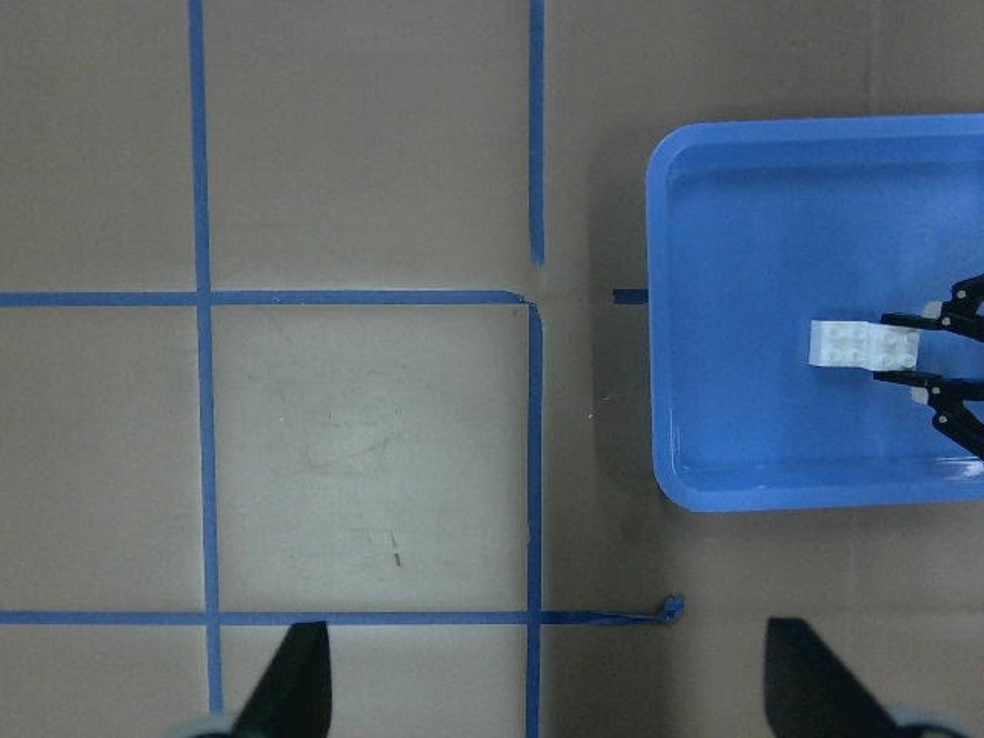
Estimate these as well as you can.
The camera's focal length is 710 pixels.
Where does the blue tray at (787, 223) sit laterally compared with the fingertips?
Right 7.7 inches.
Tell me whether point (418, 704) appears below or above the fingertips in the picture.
Below.
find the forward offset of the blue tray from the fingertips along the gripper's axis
About 14.6 inches.
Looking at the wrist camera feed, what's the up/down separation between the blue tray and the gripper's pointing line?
Up 4.9 inches.
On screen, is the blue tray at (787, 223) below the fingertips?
No.
